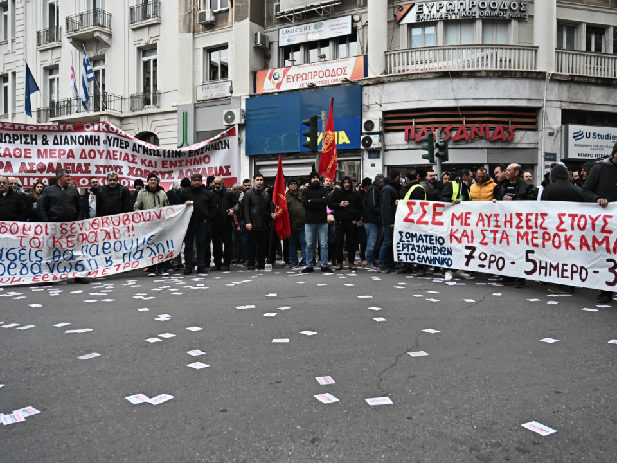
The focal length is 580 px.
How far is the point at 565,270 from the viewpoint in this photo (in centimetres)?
754

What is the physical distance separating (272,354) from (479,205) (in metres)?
5.39

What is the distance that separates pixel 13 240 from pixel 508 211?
7721mm

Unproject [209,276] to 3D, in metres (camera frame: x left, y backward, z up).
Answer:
(1.71, -10.15, -0.78)

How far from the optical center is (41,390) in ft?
12.6

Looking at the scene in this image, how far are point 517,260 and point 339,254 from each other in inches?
139

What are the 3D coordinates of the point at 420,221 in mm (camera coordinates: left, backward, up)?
(-1907, -9872, 170)

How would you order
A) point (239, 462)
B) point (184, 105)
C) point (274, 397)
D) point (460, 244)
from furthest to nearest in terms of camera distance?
point (184, 105) → point (460, 244) → point (274, 397) → point (239, 462)

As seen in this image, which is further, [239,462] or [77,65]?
[77,65]

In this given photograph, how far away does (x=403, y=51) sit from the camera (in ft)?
67.9

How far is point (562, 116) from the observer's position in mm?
20443

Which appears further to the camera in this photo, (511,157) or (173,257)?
(511,157)

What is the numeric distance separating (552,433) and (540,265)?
5.25m

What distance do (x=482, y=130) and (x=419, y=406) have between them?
58.3 ft

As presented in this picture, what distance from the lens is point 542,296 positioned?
24.5 ft

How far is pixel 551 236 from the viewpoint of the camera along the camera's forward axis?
7813 mm

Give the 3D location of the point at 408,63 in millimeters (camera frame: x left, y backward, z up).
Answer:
(-3570, -20627, 5995)

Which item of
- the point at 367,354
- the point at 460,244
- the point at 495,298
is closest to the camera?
the point at 367,354

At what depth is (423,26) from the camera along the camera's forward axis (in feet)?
69.1

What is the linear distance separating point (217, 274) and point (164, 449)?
7.58 meters

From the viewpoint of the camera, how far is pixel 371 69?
21.1 m

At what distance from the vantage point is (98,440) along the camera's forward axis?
3.03 m

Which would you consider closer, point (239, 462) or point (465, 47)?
point (239, 462)
